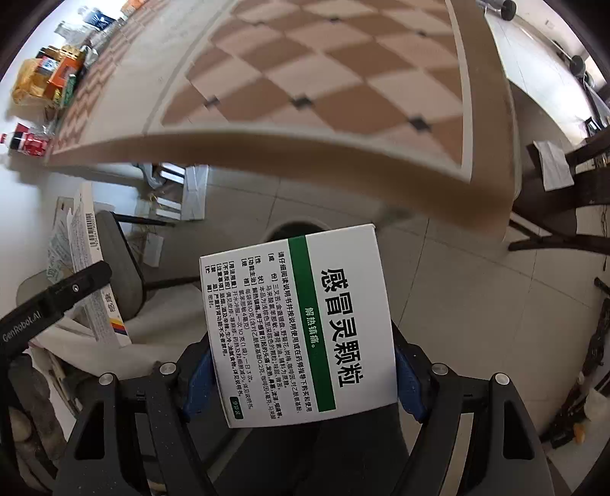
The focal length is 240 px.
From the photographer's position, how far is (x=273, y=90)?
0.123 metres

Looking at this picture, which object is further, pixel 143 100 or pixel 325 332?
pixel 143 100

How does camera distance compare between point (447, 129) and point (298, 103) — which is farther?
point (298, 103)

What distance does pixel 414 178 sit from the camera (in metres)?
0.102

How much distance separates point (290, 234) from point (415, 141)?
611mm

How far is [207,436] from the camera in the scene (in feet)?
1.720

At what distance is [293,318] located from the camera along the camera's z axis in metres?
0.088

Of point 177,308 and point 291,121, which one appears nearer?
point 291,121

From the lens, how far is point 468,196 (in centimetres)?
9.3

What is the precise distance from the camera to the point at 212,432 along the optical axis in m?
0.549

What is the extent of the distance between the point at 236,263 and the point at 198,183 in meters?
1.105

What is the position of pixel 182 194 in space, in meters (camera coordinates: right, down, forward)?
(-0.621, -0.323, 1.046)

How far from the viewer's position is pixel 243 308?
0.294 ft

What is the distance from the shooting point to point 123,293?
1.898 feet

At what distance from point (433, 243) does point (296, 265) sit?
0.868m

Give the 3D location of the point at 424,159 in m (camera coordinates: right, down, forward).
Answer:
(0.059, -0.049, 0.098)

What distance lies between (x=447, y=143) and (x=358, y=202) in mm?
809
